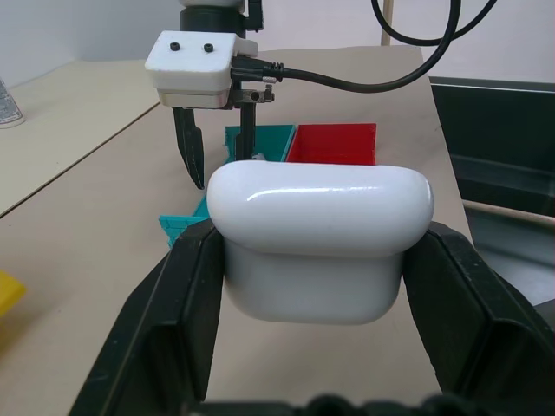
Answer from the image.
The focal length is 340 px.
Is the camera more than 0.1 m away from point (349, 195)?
No.
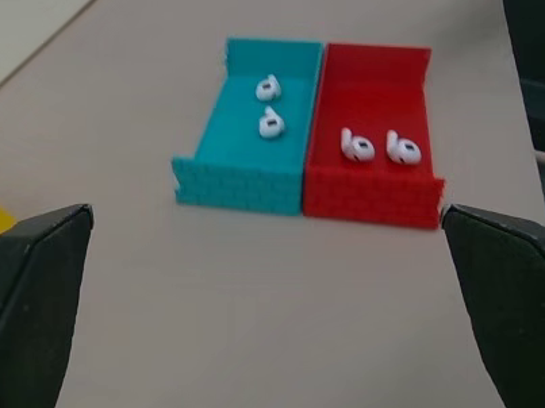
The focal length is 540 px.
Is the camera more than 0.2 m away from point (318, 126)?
Yes.
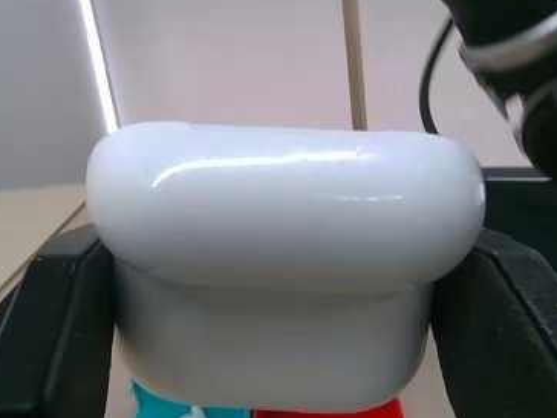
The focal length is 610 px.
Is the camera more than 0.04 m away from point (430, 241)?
Yes.
